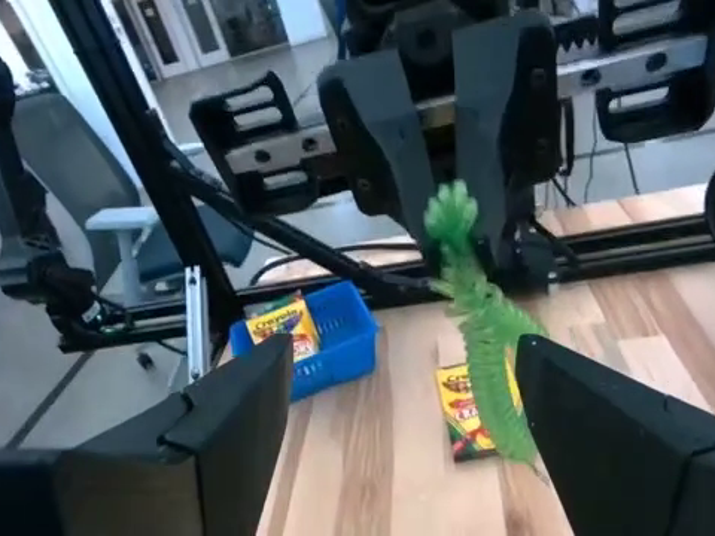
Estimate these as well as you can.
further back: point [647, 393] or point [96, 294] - point [96, 294]
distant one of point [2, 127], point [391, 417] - point [2, 127]
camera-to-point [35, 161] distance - 147.9 cm
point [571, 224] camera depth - 64.3 cm
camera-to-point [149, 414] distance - 6.7 cm
